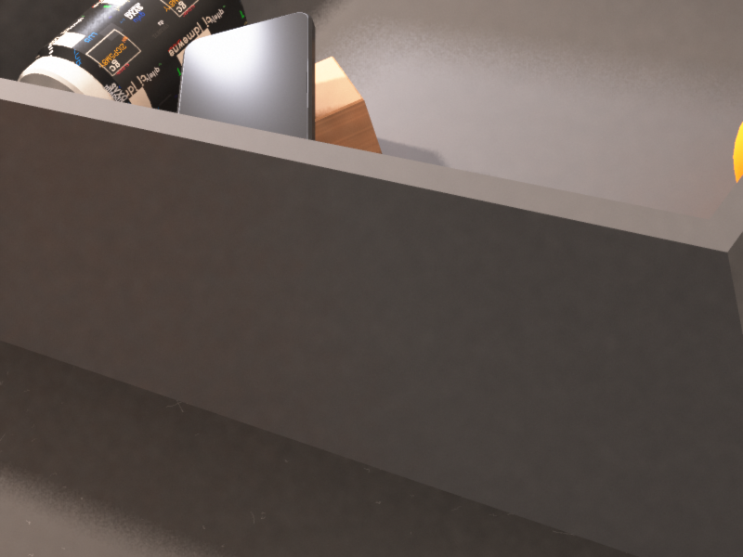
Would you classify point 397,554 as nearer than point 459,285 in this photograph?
No

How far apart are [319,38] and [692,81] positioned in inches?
9.52

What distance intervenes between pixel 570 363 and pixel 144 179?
19.5 centimetres

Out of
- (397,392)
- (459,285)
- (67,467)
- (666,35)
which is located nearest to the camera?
(459,285)

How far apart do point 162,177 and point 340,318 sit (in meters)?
0.090

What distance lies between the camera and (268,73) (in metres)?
0.833

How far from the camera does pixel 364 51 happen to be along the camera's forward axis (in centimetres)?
98.7

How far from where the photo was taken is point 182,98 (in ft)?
2.751

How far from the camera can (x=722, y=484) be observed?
591mm

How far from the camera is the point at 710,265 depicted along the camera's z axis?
52.0cm

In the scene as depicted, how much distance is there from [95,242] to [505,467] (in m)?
0.209

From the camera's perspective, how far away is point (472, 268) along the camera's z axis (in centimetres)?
59.3

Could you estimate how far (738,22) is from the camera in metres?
0.905

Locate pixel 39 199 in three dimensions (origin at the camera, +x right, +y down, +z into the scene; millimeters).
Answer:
(-145, -35, 747)

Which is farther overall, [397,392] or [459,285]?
[397,392]

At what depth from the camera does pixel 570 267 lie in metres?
0.561

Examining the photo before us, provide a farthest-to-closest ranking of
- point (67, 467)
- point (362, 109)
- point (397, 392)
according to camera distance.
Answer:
1. point (362, 109)
2. point (67, 467)
3. point (397, 392)

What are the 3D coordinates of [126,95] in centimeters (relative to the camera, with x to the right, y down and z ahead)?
(-13.2, -9.9, 92.4)

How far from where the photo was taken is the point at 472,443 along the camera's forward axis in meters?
0.670

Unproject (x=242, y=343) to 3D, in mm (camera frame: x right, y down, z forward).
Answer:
(-55, 28, 726)

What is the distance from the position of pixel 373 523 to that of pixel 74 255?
18.3 centimetres

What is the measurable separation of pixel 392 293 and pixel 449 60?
348mm

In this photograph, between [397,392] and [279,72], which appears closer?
[397,392]
